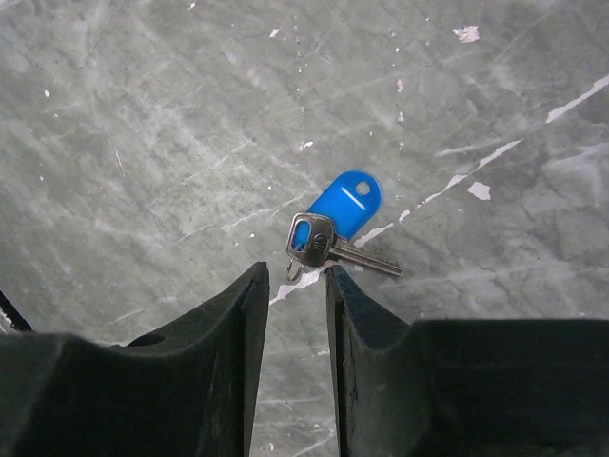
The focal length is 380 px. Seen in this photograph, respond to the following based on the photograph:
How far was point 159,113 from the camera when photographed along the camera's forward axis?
0.174 m

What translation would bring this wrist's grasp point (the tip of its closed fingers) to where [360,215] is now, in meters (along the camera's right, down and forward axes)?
(0.024, -0.021, 0.012)

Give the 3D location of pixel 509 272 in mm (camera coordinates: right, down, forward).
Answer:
(83, 20, 156)

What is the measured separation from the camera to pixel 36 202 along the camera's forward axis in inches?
8.04

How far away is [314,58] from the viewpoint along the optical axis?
0.152 meters

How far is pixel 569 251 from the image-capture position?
14.9 cm

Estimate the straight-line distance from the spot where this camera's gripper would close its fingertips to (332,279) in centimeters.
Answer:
2.7

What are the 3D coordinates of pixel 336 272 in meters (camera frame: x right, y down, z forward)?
(0.009, 0.017, 0.133)

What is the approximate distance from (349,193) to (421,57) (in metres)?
0.060

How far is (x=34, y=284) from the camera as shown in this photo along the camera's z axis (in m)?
0.220

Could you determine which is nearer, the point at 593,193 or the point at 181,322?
the point at 181,322

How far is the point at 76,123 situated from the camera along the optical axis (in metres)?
0.185

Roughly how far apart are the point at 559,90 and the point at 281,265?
13.3 cm

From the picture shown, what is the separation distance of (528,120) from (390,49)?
0.194 ft

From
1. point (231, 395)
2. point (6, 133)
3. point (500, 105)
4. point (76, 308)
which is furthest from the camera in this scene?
point (76, 308)

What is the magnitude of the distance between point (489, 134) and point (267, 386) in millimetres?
162

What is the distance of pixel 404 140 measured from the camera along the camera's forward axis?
0.499ft

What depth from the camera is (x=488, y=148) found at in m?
0.146

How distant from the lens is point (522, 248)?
0.152m

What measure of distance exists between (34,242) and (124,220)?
0.213 ft

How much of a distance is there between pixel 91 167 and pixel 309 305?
5.16 inches

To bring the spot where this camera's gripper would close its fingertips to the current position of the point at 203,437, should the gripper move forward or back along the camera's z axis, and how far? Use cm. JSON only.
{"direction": "back", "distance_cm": 8.3}

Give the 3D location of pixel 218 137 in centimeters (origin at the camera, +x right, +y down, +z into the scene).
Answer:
(-4.2, -4.0, 17.0)

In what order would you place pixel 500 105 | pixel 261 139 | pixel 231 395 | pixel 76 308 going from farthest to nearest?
pixel 76 308 → pixel 261 139 → pixel 500 105 → pixel 231 395

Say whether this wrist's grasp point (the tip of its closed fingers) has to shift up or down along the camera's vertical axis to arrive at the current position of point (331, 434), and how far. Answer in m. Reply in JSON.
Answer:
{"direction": "down", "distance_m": 0.095}

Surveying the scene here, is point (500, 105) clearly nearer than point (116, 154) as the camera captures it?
Yes
